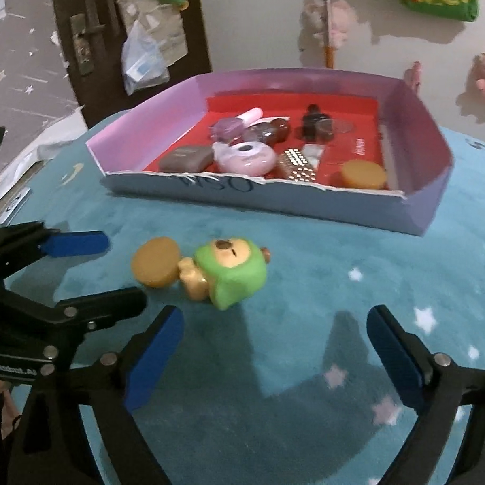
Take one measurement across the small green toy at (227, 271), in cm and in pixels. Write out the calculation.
True span: about 3.5 cm
Edge pixels: (211, 241), (242, 299)
Span in pixels = sqrt((242 - 211)^2 + (299 - 241)^2) = 66 px
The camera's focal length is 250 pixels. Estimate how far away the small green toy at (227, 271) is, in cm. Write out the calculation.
Depth = focal length * true span / span in pixels = 250 * 3.5 / 66 = 13.3 cm
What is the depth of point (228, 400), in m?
0.11
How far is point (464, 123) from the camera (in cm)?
82.5
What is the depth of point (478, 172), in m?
0.21
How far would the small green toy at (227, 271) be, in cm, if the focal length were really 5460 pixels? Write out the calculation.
Depth = focal length * true span / span in pixels = 5460 * 3.5 / 66 = 289.5 cm
